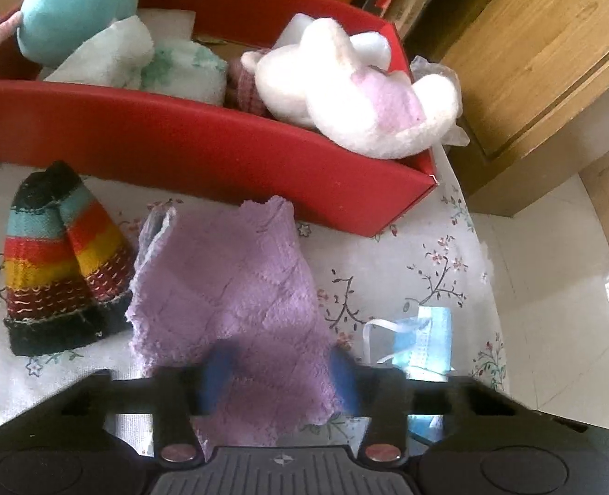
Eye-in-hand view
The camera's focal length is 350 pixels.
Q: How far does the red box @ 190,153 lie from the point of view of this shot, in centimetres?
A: Approx. 15.7 cm.
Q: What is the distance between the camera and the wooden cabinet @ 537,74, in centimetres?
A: Approx. 47.3 cm.
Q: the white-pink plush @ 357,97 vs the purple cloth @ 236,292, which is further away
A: The purple cloth.
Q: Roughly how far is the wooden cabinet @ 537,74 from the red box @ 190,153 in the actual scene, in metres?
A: Approx. 0.645 m.
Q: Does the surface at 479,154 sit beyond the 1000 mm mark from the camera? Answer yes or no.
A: No.
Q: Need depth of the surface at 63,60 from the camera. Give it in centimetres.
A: Approx. 13.1 cm.
